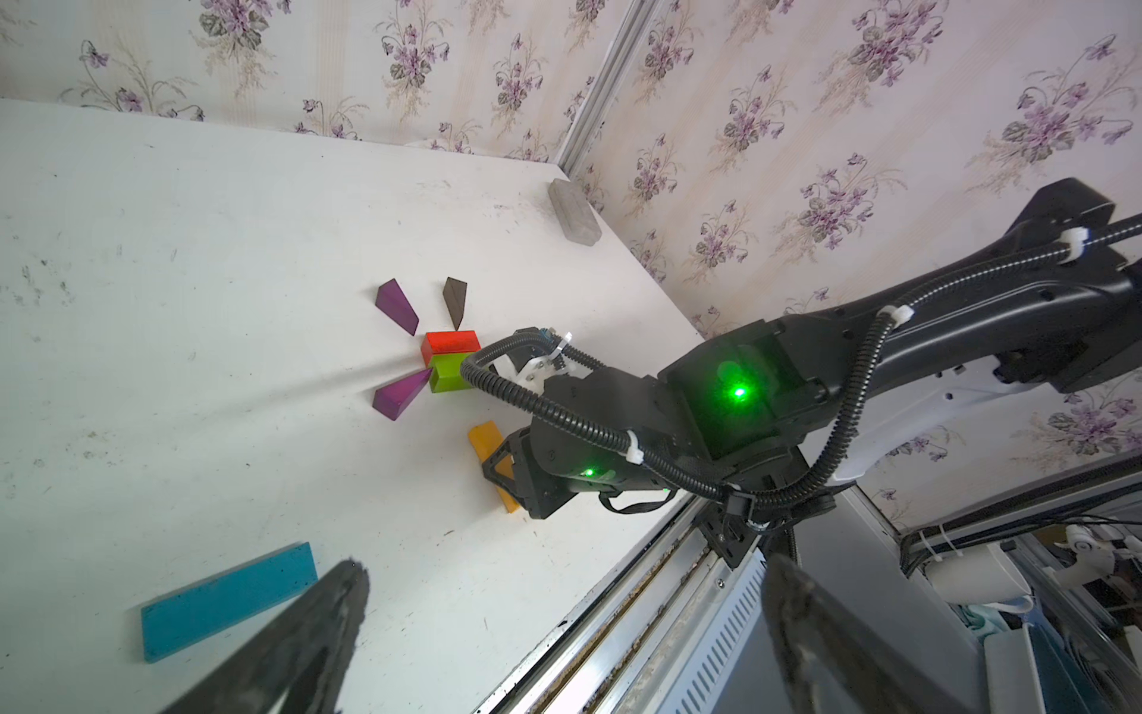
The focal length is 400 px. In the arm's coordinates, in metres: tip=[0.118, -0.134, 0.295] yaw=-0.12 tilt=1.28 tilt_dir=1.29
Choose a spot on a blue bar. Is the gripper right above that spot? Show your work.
Blue bar: at (228, 600)
Spot straight below the gripper: (377, 702)
Gap right in the image: about -0.111 m
Gap up in the image: about 0.044 m
Image right, in the arm's axes = (cos(yaw), sin(yaw)) = (cos(-0.12), sin(-0.12)) = (0.993, -0.120)
Image up, in the arm's axes = (-sin(yaw), cos(yaw)) = (0.120, 0.993)
Move = gap right * image right + gap up * image up = -0.111 * (0.993, -0.120) + 0.044 * (0.120, 0.993) = (-0.105, 0.057) m
Goal = tip + move = (0.118, -0.134) + (-0.105, 0.057) = (0.013, -0.077) m
Length of the move = sqrt((-0.105)^2 + 0.057^2) = 0.119 m
Lined up (within 0.02 m)? 0.119 >= 0.02, so no
